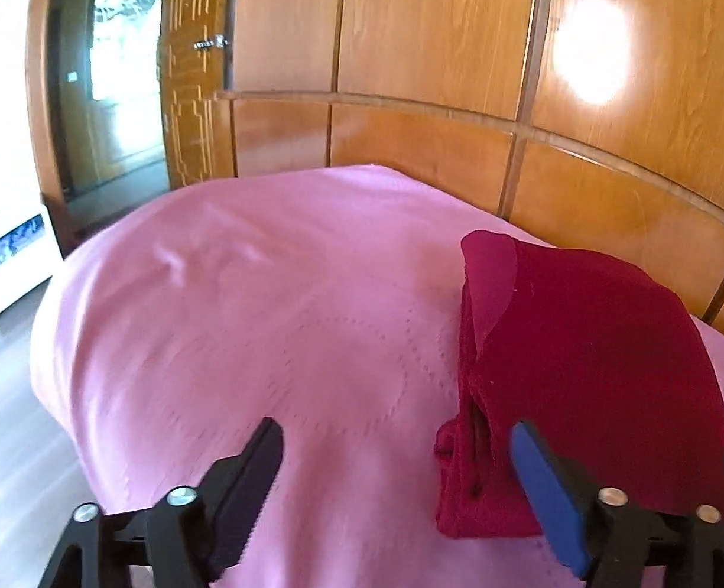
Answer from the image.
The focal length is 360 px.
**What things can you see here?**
I can see a pink cover, a folded red cloth, wood wall panels, a wooden door with a metal handle, a gray floor and gripper fingers.

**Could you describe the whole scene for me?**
A pink cover with dotted patterns is spread over a broad, bed-like surface, and a folded dark red cloth lies on it to the right. Shiny wood paneling lines the wall behind, with a carved wooden door and a doorway at the upper left. Dark gripper fingers, one with a blue face, reach in from the bottom.

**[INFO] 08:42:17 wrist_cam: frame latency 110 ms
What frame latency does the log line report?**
The log line reports a frame latency of 110 ms.

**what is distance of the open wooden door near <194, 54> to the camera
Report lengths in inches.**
52.2 inches

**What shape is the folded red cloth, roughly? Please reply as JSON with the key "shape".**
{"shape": "roughly rectangular"}

